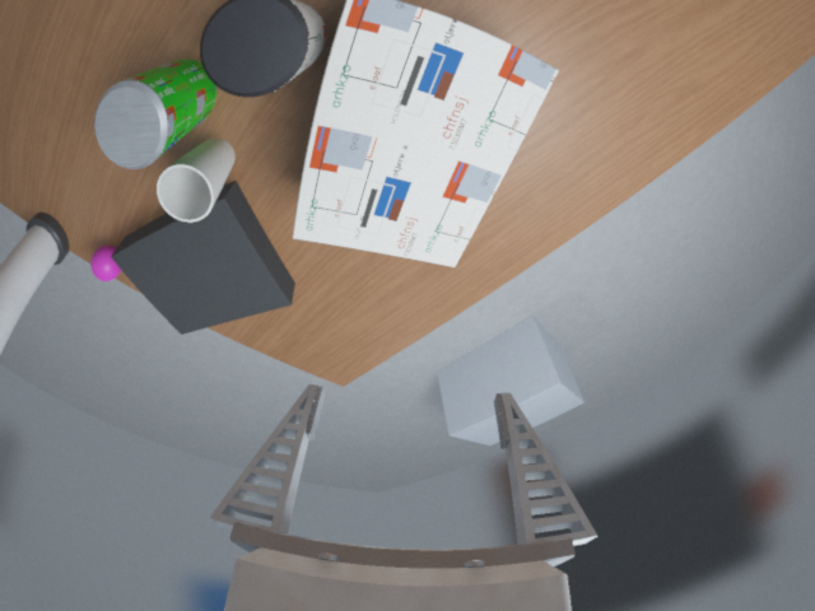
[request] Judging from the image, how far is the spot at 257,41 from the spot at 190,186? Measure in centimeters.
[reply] ~18.6 cm.
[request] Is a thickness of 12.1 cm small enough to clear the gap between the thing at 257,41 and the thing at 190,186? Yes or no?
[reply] No.
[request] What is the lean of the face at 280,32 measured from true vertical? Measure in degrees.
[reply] ~90 deg.
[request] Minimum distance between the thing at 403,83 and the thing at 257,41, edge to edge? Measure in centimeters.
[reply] ~1.4 cm.
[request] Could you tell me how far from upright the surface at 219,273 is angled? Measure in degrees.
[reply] ~90 deg.
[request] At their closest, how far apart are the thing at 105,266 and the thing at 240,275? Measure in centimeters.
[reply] ~1.4 cm.
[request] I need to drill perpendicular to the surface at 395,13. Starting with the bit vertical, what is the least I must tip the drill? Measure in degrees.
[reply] ~0 deg.
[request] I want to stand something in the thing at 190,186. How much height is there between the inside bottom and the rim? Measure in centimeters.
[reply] ~8.1 cm.
